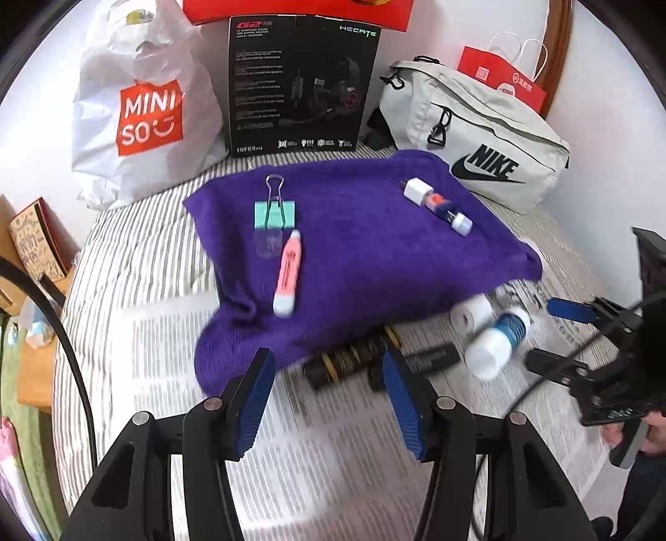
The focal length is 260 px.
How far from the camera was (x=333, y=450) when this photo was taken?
0.480 ft

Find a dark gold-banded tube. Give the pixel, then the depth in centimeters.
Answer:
(354,360), 17.9 centimeters

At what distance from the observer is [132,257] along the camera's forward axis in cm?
21.9

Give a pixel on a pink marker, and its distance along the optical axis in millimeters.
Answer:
(286, 273), 208 millimeters

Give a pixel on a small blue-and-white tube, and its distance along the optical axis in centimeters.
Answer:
(452, 214), 28.5 centimeters

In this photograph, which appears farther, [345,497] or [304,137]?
[304,137]

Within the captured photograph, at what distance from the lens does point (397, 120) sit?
358 millimetres

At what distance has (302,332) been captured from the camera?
0.158 metres

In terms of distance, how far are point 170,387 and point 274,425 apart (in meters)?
0.083

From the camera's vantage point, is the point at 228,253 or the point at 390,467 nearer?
the point at 390,467

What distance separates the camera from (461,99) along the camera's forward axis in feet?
0.904

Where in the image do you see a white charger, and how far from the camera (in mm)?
(415, 190), 299 mm

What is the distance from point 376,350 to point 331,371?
0.122 feet

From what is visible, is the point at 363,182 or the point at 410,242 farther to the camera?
the point at 363,182

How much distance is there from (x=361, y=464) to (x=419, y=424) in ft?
0.338

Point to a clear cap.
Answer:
(267,246)

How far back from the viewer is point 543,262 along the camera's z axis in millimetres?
286

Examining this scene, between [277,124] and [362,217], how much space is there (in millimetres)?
205

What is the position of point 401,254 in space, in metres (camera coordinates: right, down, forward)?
(0.073, -0.035, 0.252)

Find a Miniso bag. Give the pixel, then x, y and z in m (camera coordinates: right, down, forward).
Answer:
(146,108), at (-0.198, -0.196, 0.170)

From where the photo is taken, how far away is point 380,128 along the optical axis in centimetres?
42.0

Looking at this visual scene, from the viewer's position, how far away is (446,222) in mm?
298

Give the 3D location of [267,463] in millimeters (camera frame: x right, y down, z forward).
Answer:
(-40, 114, 136)
